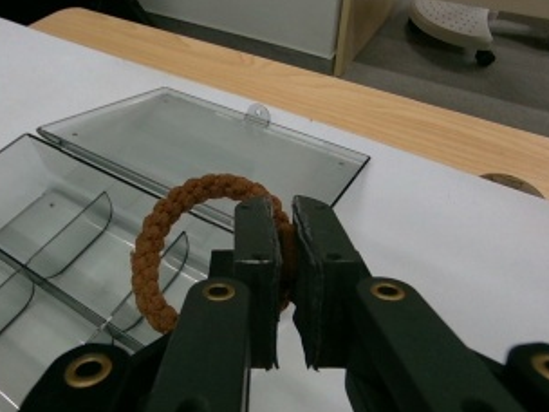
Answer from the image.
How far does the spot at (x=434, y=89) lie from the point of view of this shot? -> Approximately 144.5 cm
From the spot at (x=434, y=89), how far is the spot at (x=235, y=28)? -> Approximately 76.8 cm
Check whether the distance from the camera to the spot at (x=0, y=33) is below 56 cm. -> Yes
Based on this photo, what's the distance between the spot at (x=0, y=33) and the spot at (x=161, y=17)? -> Approximately 133.8 cm
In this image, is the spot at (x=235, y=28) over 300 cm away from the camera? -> No
